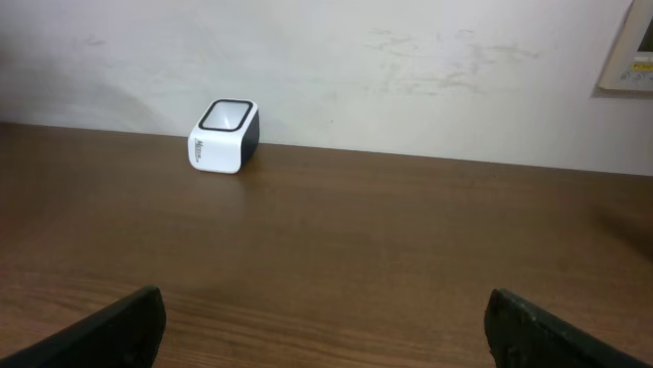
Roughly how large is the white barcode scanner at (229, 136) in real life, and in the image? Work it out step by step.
Physical size ≈ 11.5 cm
Edges: (189, 136), (258, 136)
Size in pixels = 258 − 189 = 69 px
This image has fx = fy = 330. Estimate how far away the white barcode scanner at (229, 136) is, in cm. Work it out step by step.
Depth = focal length × physical size / size in pixels = 330 × 11.5 / 69 = 55.0 cm
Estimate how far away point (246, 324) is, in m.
0.29
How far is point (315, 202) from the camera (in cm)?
46.7
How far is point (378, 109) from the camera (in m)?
0.59
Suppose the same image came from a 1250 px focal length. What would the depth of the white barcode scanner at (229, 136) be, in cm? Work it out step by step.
Depth = focal length × physical size / size in pixels = 1250 × 11.5 / 69 = 208.3 cm
